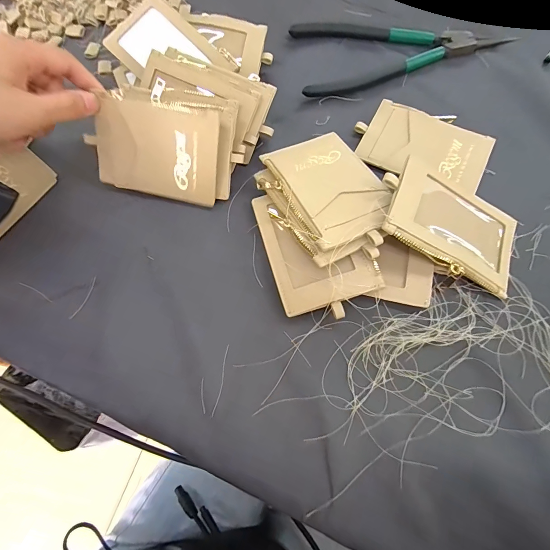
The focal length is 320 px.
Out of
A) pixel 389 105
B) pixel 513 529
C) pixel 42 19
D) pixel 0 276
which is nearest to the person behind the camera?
pixel 513 529

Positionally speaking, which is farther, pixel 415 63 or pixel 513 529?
pixel 415 63

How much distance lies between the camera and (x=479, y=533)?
0.606 ft

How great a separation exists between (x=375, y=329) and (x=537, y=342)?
0.113 metres

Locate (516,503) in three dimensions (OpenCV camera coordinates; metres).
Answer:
(0.146, 0.137, 0.190)

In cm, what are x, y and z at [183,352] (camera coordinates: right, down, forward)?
(-6.6, 5.6, 22.8)

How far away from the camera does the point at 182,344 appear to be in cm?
23.0

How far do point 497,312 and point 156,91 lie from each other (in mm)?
328

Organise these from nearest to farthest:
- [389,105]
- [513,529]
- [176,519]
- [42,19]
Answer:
[513,529] → [389,105] → [176,519] → [42,19]

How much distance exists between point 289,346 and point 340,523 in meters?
0.107

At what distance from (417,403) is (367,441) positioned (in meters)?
0.042

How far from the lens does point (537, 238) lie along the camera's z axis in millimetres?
257

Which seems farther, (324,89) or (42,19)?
(42,19)

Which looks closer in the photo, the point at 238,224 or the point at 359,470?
the point at 359,470

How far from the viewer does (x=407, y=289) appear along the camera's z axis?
23.4 centimetres

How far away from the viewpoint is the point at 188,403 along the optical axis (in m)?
0.215

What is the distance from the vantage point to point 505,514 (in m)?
0.188

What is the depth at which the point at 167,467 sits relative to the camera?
37.5 cm

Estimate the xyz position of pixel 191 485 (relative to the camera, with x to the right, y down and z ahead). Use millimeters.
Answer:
(-91, 230, 345)

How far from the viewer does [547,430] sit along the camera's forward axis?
19.9cm

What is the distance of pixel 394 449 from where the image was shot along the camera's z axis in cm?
20.0

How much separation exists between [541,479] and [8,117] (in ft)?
1.333

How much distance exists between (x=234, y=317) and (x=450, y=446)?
0.166 meters
